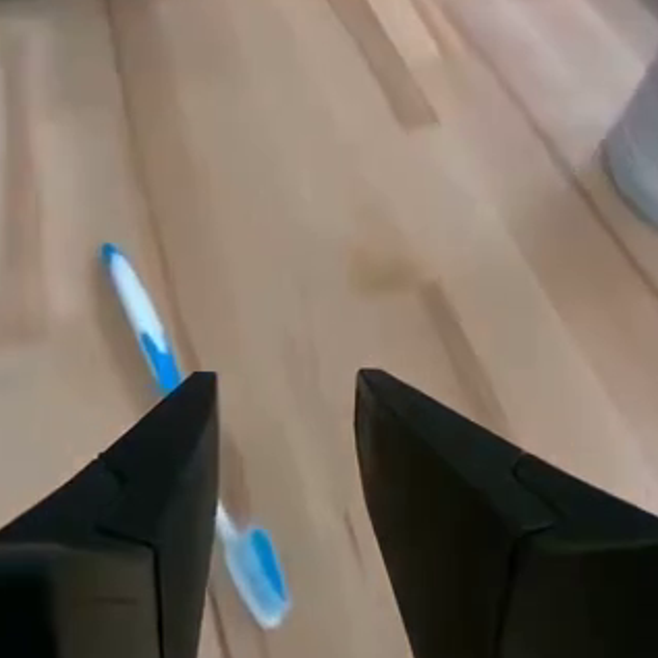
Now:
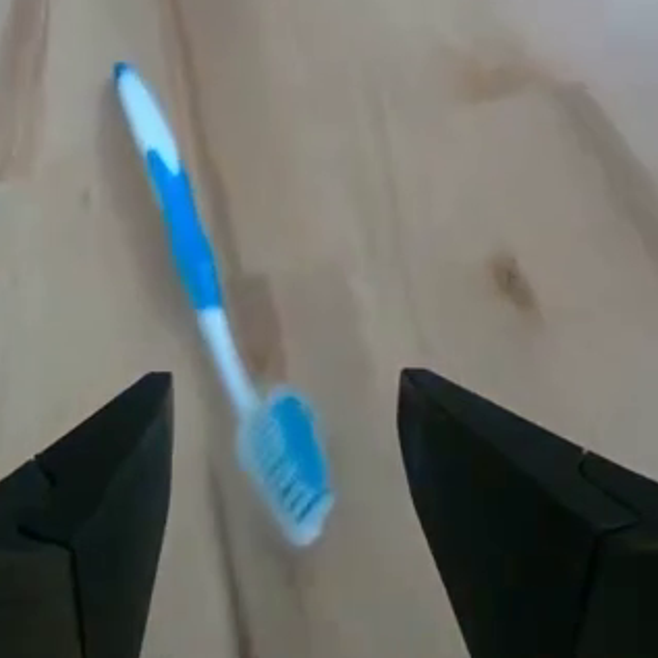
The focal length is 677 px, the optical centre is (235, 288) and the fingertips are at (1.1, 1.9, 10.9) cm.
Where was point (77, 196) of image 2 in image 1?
[87, 363]
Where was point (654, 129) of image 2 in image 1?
[482, 325]
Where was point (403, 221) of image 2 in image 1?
[322, 389]
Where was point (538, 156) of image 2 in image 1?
[409, 341]
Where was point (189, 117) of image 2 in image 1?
[167, 298]
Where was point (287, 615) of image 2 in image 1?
out of view
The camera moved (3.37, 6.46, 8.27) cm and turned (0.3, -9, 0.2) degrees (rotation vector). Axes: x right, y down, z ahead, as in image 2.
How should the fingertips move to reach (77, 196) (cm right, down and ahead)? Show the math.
Match in image 1: (87, 363)
Lens distortion: small
With the camera's turn undone = (87, 363) rotated by (-0.3, 9, -0.2) degrees = (196, 365)
Shift in y = 365 - 196 = 169 px
Pixels from centre = 365 - 288 = 77 px
Depth = (focal length * move down - pixels from centre * move ahead) / shift = (677 * 6.46 - 77 * 8.27) / 169 = (4373.42 - 636.79) / 169 = 3736.63 / 169 = 22.1 cm
Right of the camera = (x - centre x) * depth / focal length = (77 - 235) * 22.1 / 677 = -5.2 cm
Down from the camera = (y - centre y) * depth / focal length = (196 - 288) * 22.1 / 677 = -3.0 cm
From the fingertips = (right, down, depth) - fingertips = (-5.2, -3.0, 22.1) - (1.1, 1.9, 10.9) = (-6.3, -4.9, 11.2) cm
Between the fingers? no
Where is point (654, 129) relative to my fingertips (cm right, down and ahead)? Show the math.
Match in image 1: (482, 325)
Lens distortion: small
With the camera's turn undone = (482, 325) rotated by (-0.3, 9, -0.2) degrees = (611, 330)
Shift in y = 330 - 129 = 201 px
Pixels from centre = 330 - 288 = 42 px
Depth = (focal length * move down - pixels from centre * move ahead) / shift = (677 * 6.46 - 42 * 8.27) / 201 = (4373.42 - 347.34) / 201 = 4026.08 / 201 = 20.0 cm
Right of the camera: about 12.6 cm
Down from the camera: about -4.8 cm
From the fingertips = (right, down, depth) - fingertips = (12.6, -4.8, 20.0) - (1.1, 1.9, 10.9) = (11.5, -6.7, 9.1) cm
Between the fingers? no
